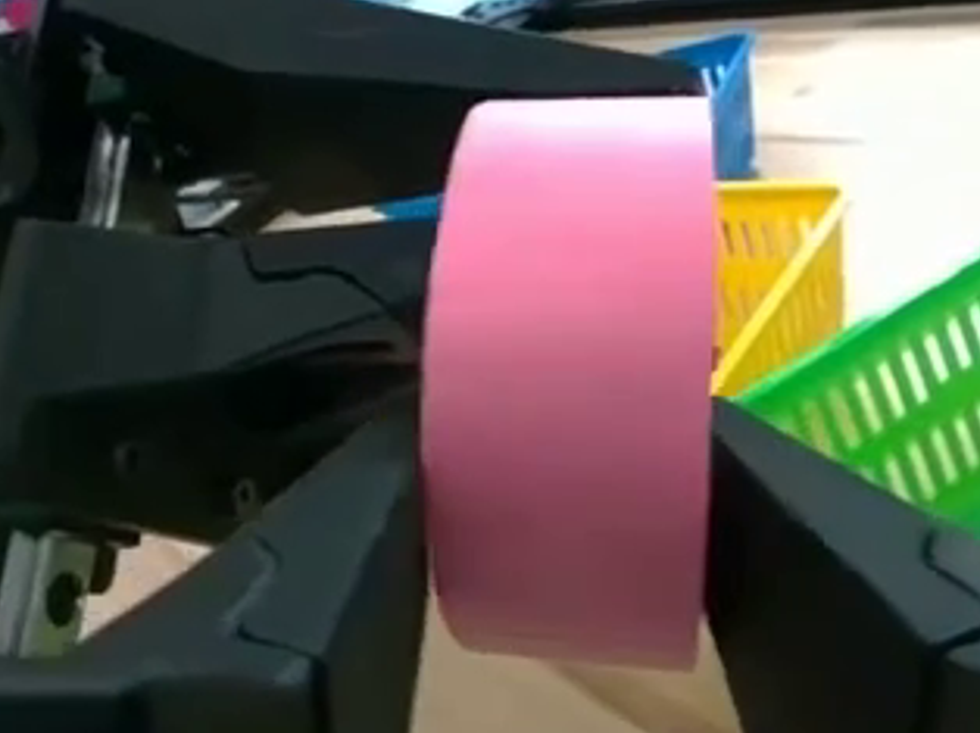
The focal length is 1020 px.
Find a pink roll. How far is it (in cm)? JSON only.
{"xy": [572, 266], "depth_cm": 9.1}
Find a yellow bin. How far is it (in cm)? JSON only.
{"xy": [781, 288], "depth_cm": 26.8}
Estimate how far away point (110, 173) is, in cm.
14.6
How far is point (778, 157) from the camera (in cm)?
46.2
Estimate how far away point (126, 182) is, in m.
0.15
